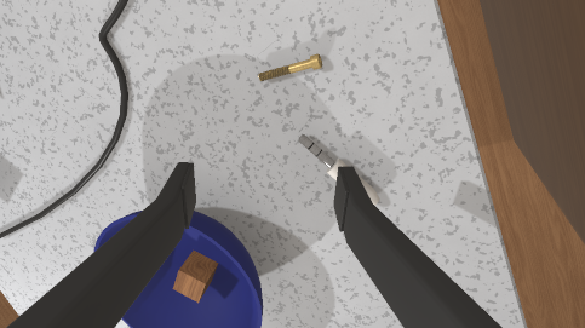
The arm brings its fingertips to the bowl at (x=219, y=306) by translating the gripper 5 cm left, 21 cm down and 11 cm forward.
For the fingertips to be even with the bolt at (x=293, y=68), the arm must advance 12 cm.
The side of the gripper that the plug is on is the right.
